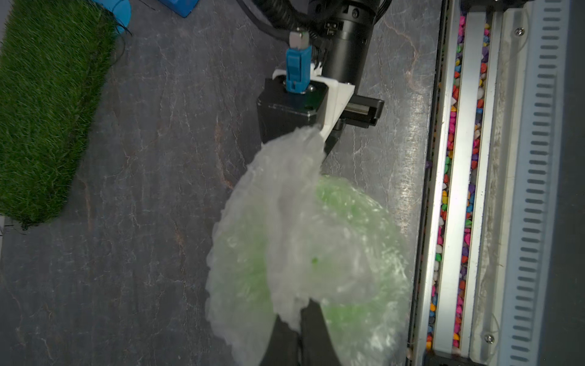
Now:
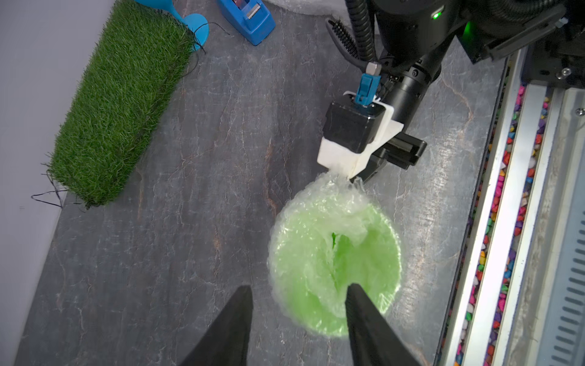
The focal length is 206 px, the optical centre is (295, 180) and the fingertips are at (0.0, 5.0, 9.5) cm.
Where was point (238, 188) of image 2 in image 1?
[191, 176]
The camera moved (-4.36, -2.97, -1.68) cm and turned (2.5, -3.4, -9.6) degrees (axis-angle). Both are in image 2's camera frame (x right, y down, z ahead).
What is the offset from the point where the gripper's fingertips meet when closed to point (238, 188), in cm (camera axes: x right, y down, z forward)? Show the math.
Match in image 1: (191, 176)
Lens distortion: small
Corrected for the turn = (191, 176) rotated by (-2.5, 3.4, 9.6) degrees = (207, 169)
Shift in x = 207 − 238 = -31 px
Pixels from centre = 207 − 295 = -88 px
Depth = (focal length × move right − pixels from centre × move ahead) / shift = (206 × (-4.36) − (-88) × (-1.68)) / (-31) = (-898.16 − 147.84) / (-31) = -1046 / (-31) = 33.7 cm
Right of the camera = (x − centre x) × depth / focal length = (238 − 295) × 33.7 / 206 = -9.3 cm
Down from the camera = (y − centre y) × depth / focal length = (188 − 180) × 33.7 / 206 = 1.3 cm
Offset = (right, down, depth) − fingertips = (-9.3, 1.3, 33.7) − (0.0, 5.0, 9.5) = (-9.3, -3.7, 24.2) cm
Between the fingers? no
